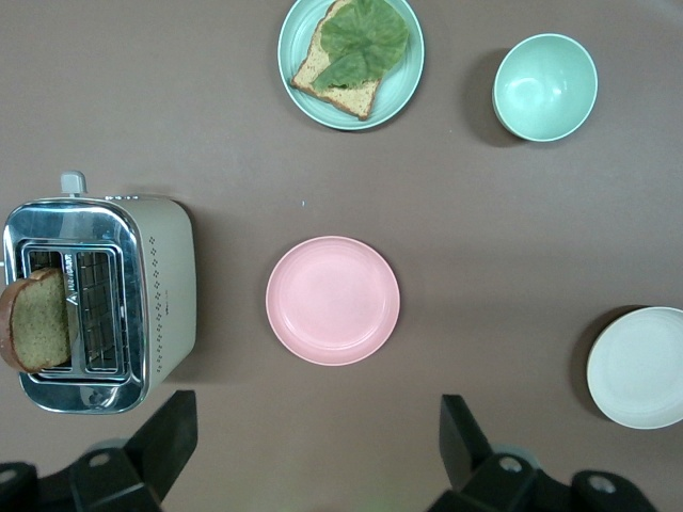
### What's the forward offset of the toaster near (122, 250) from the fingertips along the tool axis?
285 mm

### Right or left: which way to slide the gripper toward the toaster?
left

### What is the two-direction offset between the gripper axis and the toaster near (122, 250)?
left: 231 mm; up: 49 mm

